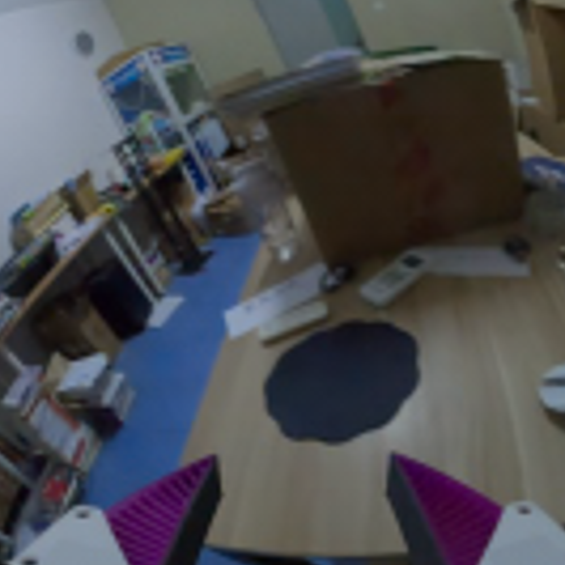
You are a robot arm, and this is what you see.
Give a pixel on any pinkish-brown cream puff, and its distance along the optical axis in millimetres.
I don't see any pinkish-brown cream puff in this image.
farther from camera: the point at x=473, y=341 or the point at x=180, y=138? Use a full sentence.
Seen from the camera, of the point at x=473, y=341 and the point at x=180, y=138 the further one is the point at x=180, y=138.
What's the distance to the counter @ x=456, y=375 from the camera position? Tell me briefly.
The depth at the counter @ x=456, y=375 is 406 mm.
